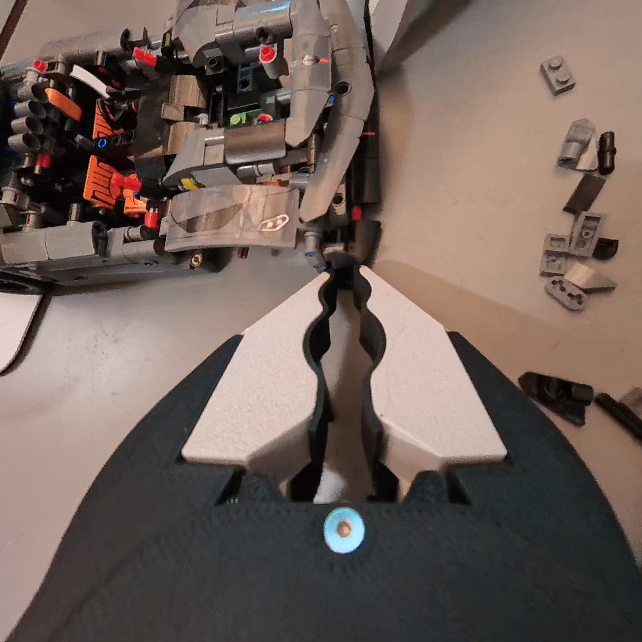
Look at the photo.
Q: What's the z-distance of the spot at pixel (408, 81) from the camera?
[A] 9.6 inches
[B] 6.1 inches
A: B
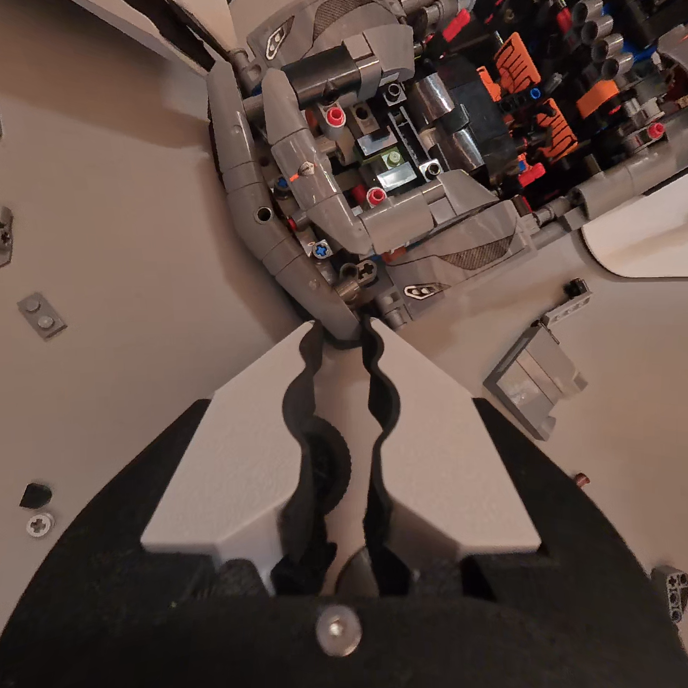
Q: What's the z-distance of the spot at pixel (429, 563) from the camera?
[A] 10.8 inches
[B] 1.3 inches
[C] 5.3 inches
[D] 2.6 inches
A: D
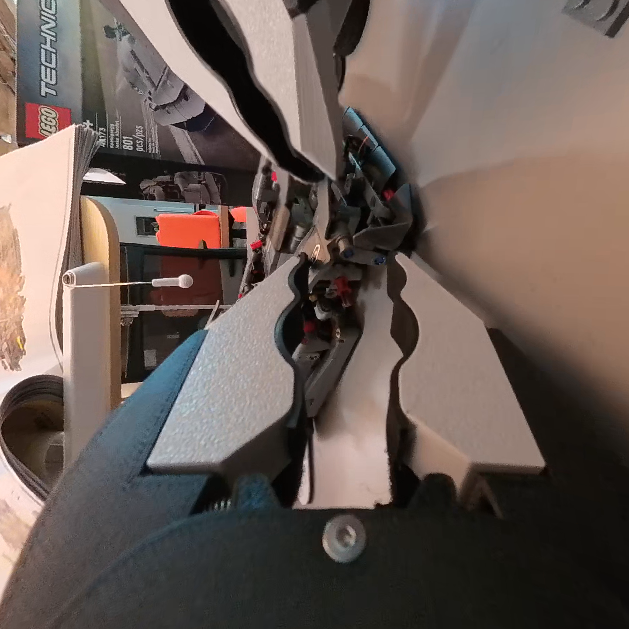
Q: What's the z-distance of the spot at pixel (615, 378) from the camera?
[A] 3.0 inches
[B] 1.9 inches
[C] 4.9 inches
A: A
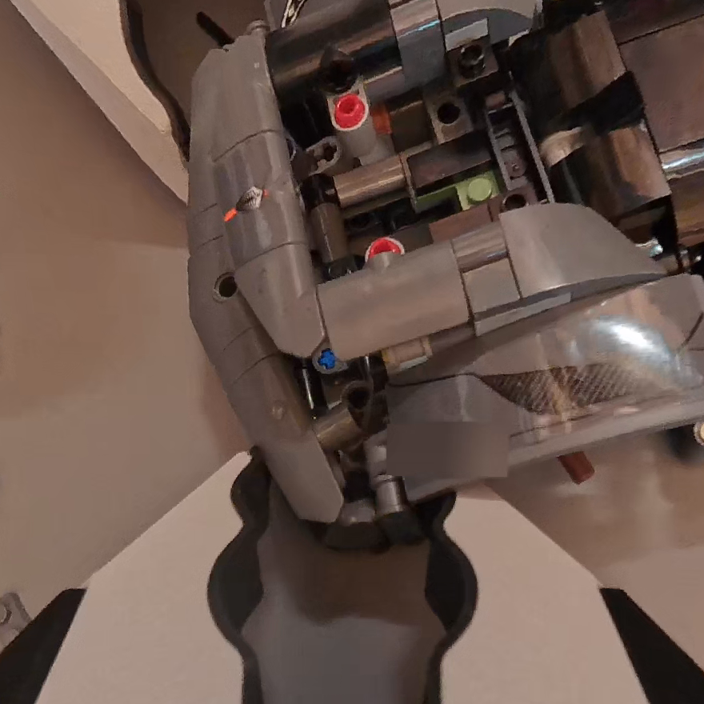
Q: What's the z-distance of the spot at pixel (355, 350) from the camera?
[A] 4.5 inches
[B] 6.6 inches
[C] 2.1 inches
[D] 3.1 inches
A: A
